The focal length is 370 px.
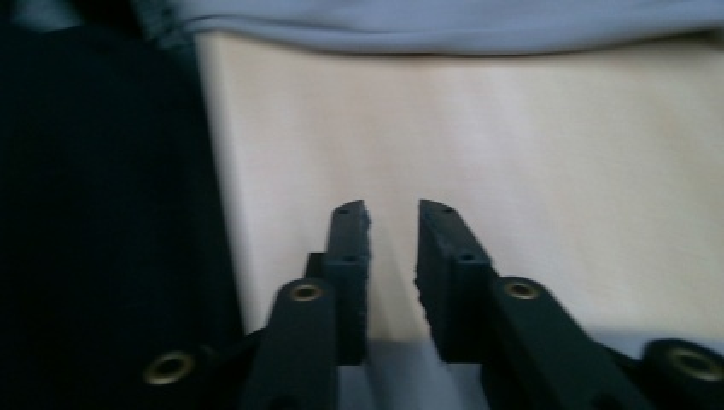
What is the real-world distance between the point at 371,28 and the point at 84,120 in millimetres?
133

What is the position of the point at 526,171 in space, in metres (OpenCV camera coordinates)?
(0.069, -0.014, 0.154)

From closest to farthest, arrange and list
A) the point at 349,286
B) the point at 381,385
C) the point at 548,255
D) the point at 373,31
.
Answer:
the point at 349,286 → the point at 381,385 → the point at 548,255 → the point at 373,31

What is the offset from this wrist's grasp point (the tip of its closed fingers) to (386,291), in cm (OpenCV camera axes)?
(-0.1, 2.1, 0.6)

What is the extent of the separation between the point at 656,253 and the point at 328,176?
12.6 cm

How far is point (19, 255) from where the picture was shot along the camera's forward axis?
0.443ft

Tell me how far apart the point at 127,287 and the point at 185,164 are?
0.166 feet

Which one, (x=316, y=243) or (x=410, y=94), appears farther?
(x=410, y=94)

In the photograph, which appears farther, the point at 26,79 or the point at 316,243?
the point at 26,79

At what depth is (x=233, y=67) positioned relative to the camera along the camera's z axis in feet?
0.546

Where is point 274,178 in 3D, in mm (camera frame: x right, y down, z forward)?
(-33, -10, 139)

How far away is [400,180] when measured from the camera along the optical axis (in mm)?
145

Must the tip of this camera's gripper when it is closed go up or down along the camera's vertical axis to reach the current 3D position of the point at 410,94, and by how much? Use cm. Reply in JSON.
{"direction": "up", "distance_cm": 5.6}

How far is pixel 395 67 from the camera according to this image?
6.82 inches

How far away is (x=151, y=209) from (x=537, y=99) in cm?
17.3

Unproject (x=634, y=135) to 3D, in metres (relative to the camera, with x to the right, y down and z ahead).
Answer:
(0.123, -0.031, 0.166)

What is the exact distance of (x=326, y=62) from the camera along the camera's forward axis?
172mm

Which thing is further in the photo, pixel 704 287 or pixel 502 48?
pixel 502 48

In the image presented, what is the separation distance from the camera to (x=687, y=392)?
0.163 feet

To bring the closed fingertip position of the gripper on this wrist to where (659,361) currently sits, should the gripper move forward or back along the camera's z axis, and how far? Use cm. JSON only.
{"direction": "back", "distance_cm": 5.8}

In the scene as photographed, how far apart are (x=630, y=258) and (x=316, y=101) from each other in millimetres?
138

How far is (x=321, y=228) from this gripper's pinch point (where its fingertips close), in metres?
0.027

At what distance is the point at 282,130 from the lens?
153 mm

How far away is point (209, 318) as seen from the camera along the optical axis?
0.115 meters

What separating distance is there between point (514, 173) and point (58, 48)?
21.8 centimetres

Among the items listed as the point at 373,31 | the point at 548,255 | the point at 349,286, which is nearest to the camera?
the point at 349,286

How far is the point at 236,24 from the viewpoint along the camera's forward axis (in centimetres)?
17.0
